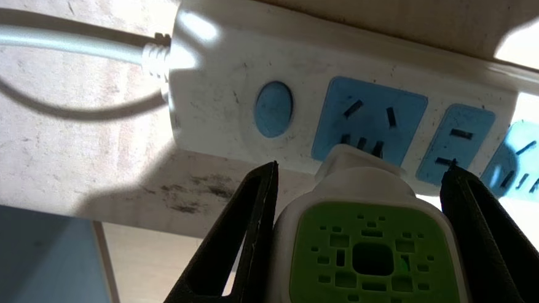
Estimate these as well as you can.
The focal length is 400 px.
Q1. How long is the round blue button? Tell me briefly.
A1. 0.021 m or so.

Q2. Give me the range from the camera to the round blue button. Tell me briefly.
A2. It's about 0.144 m away.

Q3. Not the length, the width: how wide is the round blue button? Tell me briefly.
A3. Somewhere near 0.014 m.

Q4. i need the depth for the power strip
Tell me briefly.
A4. 0.138 m.

